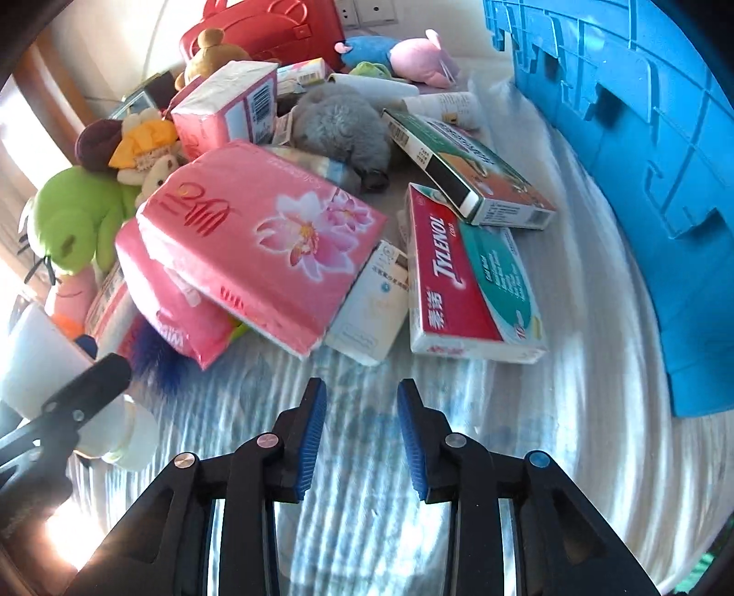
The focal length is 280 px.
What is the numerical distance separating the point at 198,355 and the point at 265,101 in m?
0.18

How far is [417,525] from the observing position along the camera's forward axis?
4.33 inches

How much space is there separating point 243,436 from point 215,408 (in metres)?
0.03

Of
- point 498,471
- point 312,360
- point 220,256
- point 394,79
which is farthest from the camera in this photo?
point 394,79

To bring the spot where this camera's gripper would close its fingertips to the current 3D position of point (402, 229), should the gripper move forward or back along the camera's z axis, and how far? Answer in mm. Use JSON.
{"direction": "forward", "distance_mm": 55}

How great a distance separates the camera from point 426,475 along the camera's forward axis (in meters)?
0.07

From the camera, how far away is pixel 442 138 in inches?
6.86

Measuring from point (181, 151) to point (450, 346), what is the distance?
264 millimetres

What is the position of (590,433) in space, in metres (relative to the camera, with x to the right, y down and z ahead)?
(0.125, 0.066, 0.106)

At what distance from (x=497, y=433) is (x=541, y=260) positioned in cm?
11.3

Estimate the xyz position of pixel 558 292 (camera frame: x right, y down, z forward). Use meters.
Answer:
(0.122, -0.012, 0.145)

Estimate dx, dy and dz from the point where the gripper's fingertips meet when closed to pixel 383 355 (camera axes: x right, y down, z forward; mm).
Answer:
(10, -15, 9)

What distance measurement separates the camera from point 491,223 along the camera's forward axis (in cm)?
14.9

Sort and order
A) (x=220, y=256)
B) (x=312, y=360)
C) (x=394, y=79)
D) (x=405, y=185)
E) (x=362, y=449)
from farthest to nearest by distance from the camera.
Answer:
(x=394, y=79)
(x=405, y=185)
(x=312, y=360)
(x=362, y=449)
(x=220, y=256)

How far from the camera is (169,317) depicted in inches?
5.30

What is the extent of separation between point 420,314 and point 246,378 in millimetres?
119

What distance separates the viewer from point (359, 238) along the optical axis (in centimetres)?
13.1

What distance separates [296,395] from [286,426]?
74mm

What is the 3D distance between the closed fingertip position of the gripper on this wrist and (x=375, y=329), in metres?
0.03

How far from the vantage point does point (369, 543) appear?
110 millimetres

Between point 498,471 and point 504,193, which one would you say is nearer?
point 498,471

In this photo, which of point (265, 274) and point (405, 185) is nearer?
point (265, 274)

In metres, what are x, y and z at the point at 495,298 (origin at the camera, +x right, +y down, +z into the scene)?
(0.064, -0.006, 0.124)

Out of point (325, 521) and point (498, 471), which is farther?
point (325, 521)

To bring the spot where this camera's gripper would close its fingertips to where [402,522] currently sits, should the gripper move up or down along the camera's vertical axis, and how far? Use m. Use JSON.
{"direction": "down", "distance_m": 0.070}

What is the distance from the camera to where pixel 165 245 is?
0.10 meters

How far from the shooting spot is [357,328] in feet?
0.44
